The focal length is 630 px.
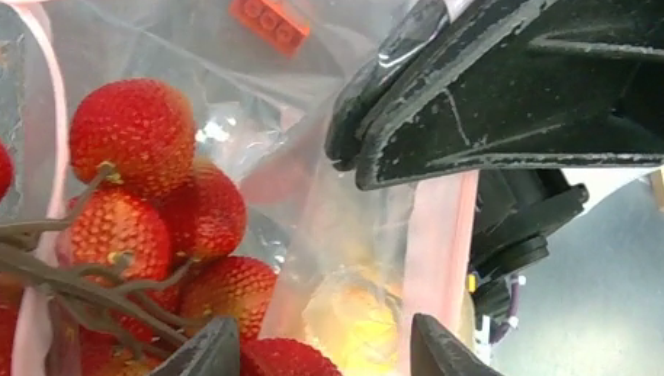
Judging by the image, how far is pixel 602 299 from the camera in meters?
0.591

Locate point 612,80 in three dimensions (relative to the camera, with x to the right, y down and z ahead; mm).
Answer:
(57, -22, 131)

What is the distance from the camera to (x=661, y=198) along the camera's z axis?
2.407 feet

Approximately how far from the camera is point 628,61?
12.9cm

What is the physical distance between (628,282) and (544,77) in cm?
58.6

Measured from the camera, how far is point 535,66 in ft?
0.365

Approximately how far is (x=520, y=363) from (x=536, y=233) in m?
0.173

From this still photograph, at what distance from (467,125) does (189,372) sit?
63mm

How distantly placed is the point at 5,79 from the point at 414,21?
1.203ft

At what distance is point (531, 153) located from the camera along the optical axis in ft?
0.402

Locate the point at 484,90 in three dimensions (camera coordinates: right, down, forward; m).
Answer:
(0.026, -0.016, 0.107)

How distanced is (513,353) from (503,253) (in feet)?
0.516

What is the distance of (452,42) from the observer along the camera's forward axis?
10.1 centimetres

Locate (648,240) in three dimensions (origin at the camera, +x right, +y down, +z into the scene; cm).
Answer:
(34.7, 5.8, 68.3)

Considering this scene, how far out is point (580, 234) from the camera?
24.48 inches

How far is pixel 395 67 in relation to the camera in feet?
0.340

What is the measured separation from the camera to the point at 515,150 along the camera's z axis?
12.1 cm

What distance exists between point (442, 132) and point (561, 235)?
543 mm
